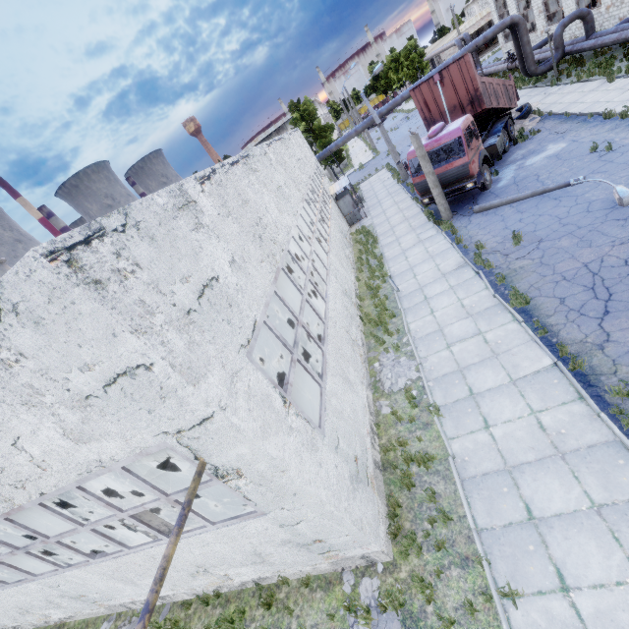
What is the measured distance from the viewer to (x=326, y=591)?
6.79 meters

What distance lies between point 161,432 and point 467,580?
592cm

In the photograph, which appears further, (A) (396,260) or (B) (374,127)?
(B) (374,127)

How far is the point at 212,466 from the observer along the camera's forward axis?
16.4ft

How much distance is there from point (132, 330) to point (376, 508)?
20.6ft

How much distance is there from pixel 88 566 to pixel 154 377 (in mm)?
7360

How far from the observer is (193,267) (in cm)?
515

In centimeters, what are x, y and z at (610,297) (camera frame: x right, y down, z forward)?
(761, -44, 808)

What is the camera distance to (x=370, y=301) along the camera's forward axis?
14.8 meters

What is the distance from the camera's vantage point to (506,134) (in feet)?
59.8

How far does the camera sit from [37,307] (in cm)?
347

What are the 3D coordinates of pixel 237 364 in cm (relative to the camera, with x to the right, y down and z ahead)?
(-123, 79, 501)

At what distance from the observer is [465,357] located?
30.5ft

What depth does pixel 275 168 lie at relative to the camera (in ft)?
42.2

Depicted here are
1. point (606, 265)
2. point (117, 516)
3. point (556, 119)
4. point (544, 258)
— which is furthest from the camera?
point (556, 119)

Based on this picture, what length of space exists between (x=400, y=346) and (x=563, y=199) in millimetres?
8694

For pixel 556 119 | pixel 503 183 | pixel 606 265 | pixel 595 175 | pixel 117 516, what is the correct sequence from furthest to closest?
1. pixel 556 119
2. pixel 503 183
3. pixel 595 175
4. pixel 606 265
5. pixel 117 516

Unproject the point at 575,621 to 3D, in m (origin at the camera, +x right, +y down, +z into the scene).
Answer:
(3.84, 4.52, 4.63)

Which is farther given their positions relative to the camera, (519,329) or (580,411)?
(519,329)

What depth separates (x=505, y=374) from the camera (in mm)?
8141

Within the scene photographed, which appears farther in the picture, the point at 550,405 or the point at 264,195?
the point at 264,195

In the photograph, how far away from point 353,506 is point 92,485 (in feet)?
57.2

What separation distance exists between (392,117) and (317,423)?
6724 centimetres
